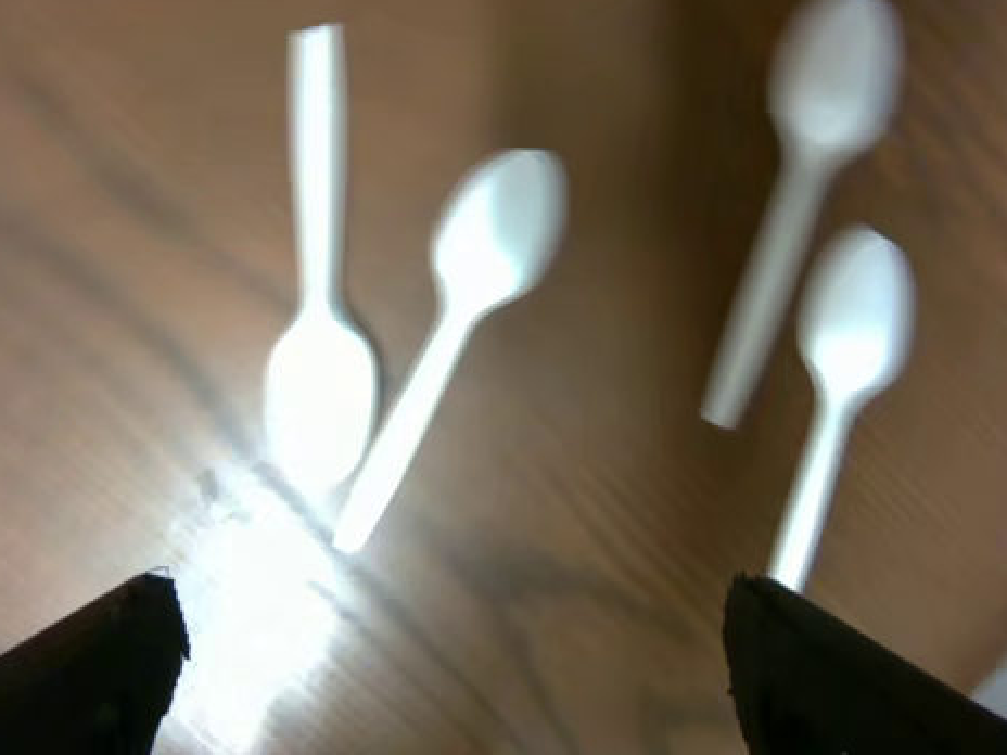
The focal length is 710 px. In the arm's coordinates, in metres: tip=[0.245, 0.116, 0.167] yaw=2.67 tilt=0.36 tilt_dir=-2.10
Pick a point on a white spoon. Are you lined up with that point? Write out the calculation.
White spoon: pixel (495, 241)
Where the gripper would land: (433, 407)
Error right in the picture ≈ 0.023 m
Error up in the picture ≈ 0.063 m
Picture right, in the arm's axes = (cos(yaw), sin(yaw)) = (cos(2.67), sin(2.67)) = (-0.891, 0.454)
Picture up, in the arm's axes = (-sin(yaw), cos(yaw)) = (-0.454, -0.891)
Move = error right * picture right + error up * picture up = 0.023 * (-0.891, 0.454) + 0.063 * (-0.454, -0.891) = (-0.049, -0.046) m
New position = tip + move = (0.245, 0.116) + (-0.049, -0.046) = (0.196, 0.070) m
Length of the move = sqrt((-0.049)^2 + (-0.046)^2) = 0.067 m
Lined up (within 0.02 m)? 0.067 >= 0.02, so no
